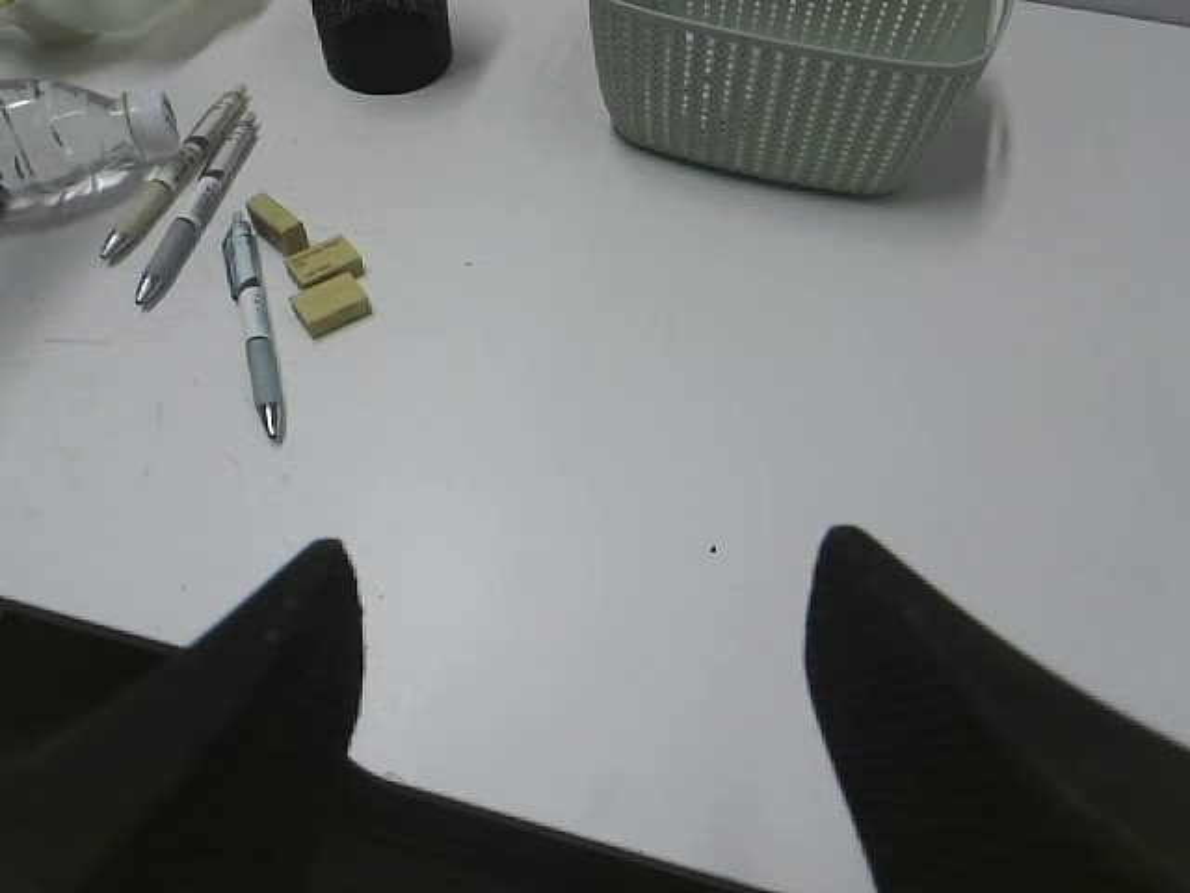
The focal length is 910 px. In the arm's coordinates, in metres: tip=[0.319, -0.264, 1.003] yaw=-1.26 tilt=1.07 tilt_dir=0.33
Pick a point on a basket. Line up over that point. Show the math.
Basket: at (798, 93)
Spot straight below the gripper: below the picture
Error right in the picture: about 0.101 m
Error up in the picture: about 0.330 m
Picture right, in the arm's axes = (cos(yaw), sin(yaw)) = (cos(-1.26), sin(-1.26)) = (0.306, -0.952)
Picture up, in the arm's axes = (-sin(yaw), cos(yaw)) = (0.952, 0.306)
Move = error right * picture right + error up * picture up = 0.101 * (0.306, -0.952) + 0.330 * (0.952, 0.306) = (0.345, 0.005) m
Target = tip + move = (0.319, -0.264) + (0.345, 0.005) = (0.664, -0.259) m
Length of the move = sqrt(0.345^2 + 0.005^2) = 0.345 m
Lined up already (within 0.02 m)? 0.345 >= 0.02, so no
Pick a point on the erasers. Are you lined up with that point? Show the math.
Erasers: at (305, 279)
Spot straight below the gripper: below the picture
Error right in the picture: about -0.134 m
Error up in the picture: about 0.259 m
Picture right, in the arm's axes = (cos(yaw), sin(yaw)) = (cos(-1.26), sin(-1.26)) = (0.306, -0.952)
Picture up, in the arm's axes = (-sin(yaw), cos(yaw)) = (0.952, 0.306)
Move = error right * picture right + error up * picture up = -0.134 * (0.306, -0.952) + 0.259 * (0.952, 0.306) = (0.206, 0.207) m
Target = tip + move = (0.319, -0.264) + (0.206, 0.207) = (0.525, -0.057) m
Length of the move = sqrt(0.206^2 + 0.207^2) = 0.292 m
Lined up (within 0.02 m)? 0.292 >= 0.02, so no
